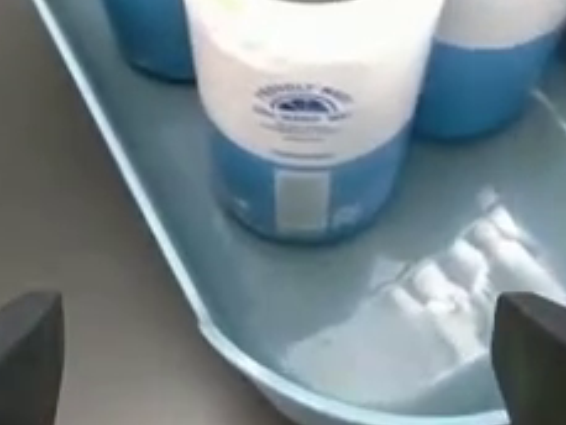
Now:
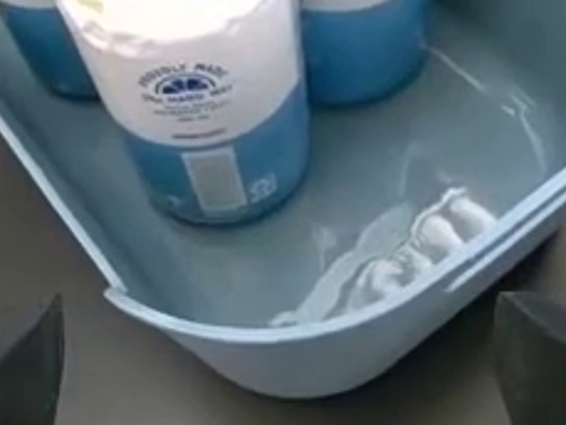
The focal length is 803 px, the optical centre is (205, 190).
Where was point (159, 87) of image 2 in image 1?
[276, 102]
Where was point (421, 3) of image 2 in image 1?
[548, 50]
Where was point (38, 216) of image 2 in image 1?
[96, 193]
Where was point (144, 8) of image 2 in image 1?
[284, 21]
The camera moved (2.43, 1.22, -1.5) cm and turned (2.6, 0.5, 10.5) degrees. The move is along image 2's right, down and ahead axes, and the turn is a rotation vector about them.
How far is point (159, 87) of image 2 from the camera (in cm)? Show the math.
In image 1: (276, 102)
Lens distortion: small
With the camera's turn undone = (276, 102) rotated by (-2.6, -0.5, -10.5) degrees = (255, 128)
Shift in x = 255 - 159 = 96 px
Pixels from centre = 255 - 205 = 50 px
Depth = (focal length * move right - pixels from centre * move ahead) / shift = (803 * 2.43 - 50 * (-1.5)) / 96 = (1951.29 - (-75)) / 96 = 2026.29 / 96 = 21.1 cm
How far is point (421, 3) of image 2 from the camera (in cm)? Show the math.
In image 1: (548, 50)
Lens distortion: small
With the camera's turn undone = (548, 50) rotated by (-2.6, -0.5, -10.5) degrees = (509, 29)
Shift in x = 509 - 421 = 88 px
Pixels from centre = 509 - 205 = 304 px
Depth = (focal length * move right - pixels from centre * move ahead) / shift = (803 * 2.43 - 304 * (-1.5)) / 88 = (1951.29 - (-456)) / 88 = 2407.29 / 88 = 27.4 cm
